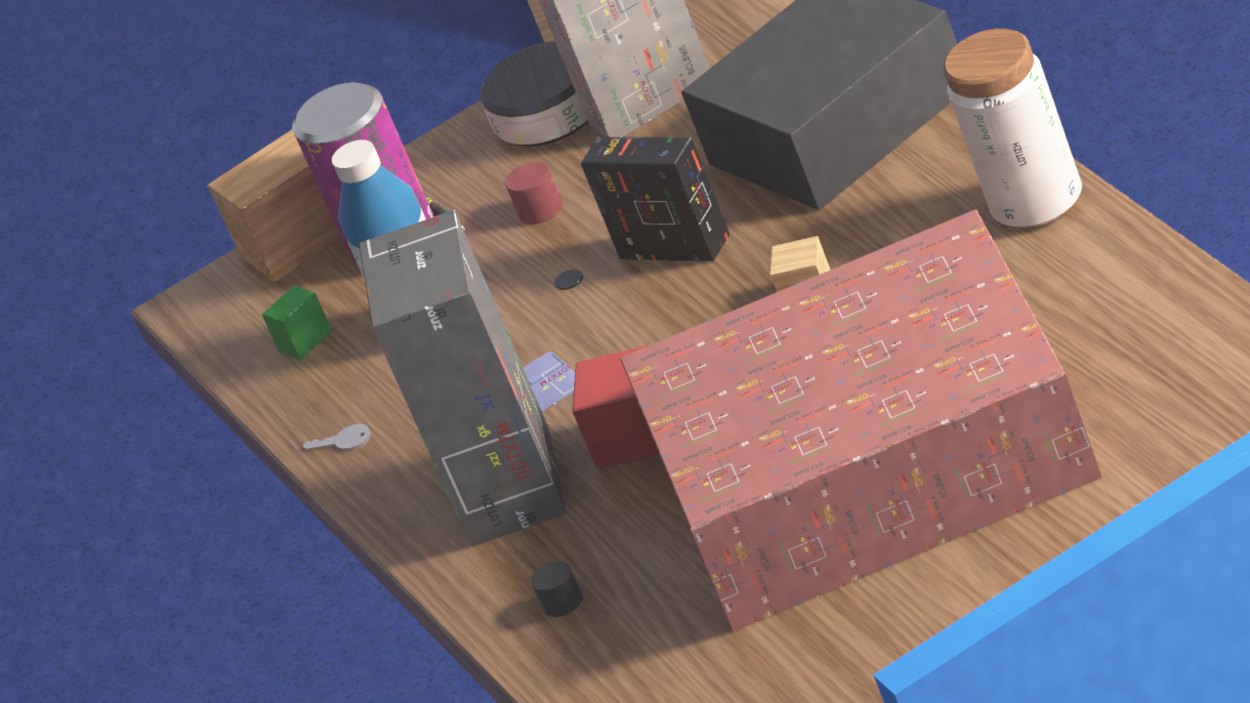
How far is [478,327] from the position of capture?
3.391 m

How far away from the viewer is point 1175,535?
2486 millimetres

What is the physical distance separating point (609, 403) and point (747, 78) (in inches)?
12.61

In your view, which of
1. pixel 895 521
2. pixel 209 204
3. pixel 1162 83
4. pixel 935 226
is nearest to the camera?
pixel 895 521

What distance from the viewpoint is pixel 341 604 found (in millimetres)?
4955

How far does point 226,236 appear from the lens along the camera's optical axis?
550.0cm

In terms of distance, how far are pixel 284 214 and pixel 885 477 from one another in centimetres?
65.5

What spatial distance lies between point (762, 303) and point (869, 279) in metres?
0.072

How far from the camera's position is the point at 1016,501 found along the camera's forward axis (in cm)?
332.9

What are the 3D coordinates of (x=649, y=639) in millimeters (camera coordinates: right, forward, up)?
(16, 3356, -180)

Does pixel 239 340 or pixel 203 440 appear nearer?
pixel 239 340

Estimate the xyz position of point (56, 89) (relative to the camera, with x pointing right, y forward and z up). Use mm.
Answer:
(-618, 5837, 285)

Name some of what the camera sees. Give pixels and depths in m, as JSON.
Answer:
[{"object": "box", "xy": [860, 418], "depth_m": 3.315}]

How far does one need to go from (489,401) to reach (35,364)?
6.792 feet

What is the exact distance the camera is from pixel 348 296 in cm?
375.9

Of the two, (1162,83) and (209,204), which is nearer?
(1162,83)

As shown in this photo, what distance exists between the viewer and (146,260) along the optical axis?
5514 mm

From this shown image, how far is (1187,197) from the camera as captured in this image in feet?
16.471
